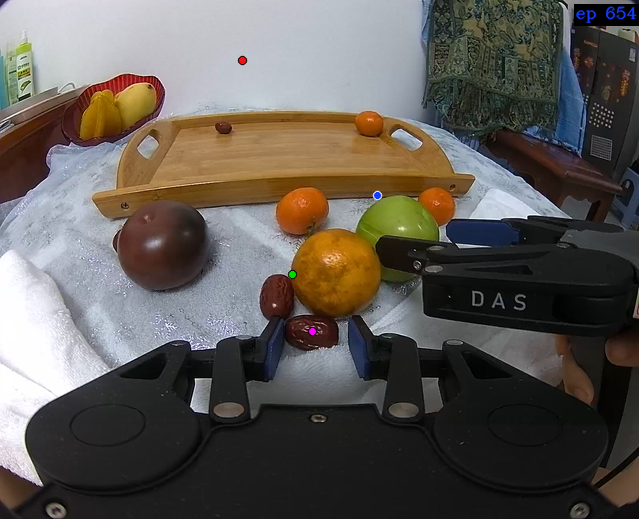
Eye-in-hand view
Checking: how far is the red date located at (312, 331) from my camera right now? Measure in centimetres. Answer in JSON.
{"value_cm": 15.9}
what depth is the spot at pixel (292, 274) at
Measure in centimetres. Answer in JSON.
{"value_cm": 17.3}
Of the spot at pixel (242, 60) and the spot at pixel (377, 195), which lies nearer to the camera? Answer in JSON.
{"value": "spot at pixel (377, 195)"}
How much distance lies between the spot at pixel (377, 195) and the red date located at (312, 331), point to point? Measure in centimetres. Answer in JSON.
{"value_cm": 16.8}
